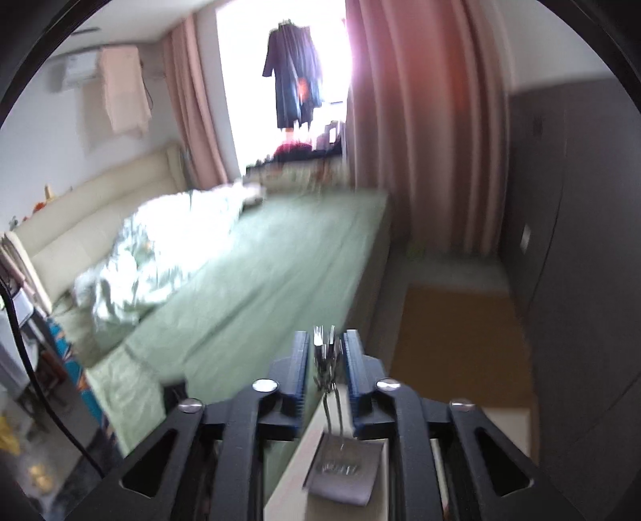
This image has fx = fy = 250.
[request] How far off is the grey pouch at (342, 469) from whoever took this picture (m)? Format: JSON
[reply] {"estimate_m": 0.308}
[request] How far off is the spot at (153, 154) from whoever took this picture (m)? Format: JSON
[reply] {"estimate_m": 1.672}
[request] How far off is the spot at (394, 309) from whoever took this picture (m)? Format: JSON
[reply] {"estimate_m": 1.261}
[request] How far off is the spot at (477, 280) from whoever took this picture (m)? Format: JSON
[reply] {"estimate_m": 1.324}
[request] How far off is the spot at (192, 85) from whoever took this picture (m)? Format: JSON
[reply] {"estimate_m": 1.368}
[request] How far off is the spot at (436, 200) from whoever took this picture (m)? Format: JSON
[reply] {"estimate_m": 1.358}
